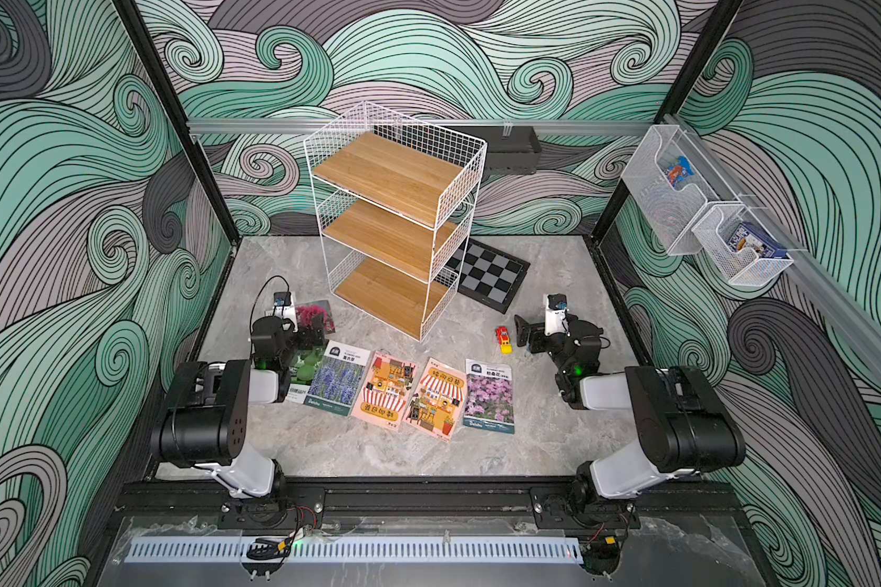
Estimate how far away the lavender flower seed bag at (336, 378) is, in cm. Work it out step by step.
True size ≈ 17.2 cm
Endpoints: (327, 412), (345, 343)
Apparent size = √((345 - 327)² + (412 - 343)²) = 71 px
Focal length ≈ 380 px
Depth = focal length · true size / apparent size = 380 · 17.2 / 71 = 92.1 cm
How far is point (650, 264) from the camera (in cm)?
103.0
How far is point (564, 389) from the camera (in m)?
0.725
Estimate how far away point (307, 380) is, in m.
0.925
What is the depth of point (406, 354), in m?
0.974
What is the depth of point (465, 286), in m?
1.069
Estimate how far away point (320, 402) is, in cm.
88.9
